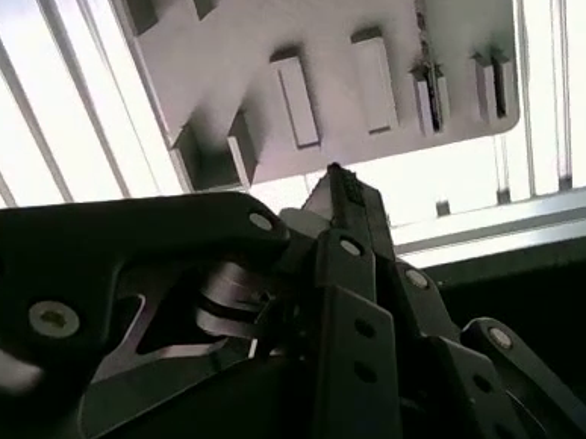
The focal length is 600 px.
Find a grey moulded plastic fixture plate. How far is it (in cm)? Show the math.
Location: (270, 2)
Endpoints: (131, 40), (512, 19)
Size in the image = sqrt((512 - 131)^2 + (40 - 19)^2) = 382 px
Physical size ≈ 21.3 cm
Depth = focal length * physical size / size in the image = 600 * 21.3 / 382 = 33.5 cm
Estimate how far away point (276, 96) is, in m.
0.35
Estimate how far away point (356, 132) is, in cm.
36.2
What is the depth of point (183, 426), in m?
0.07
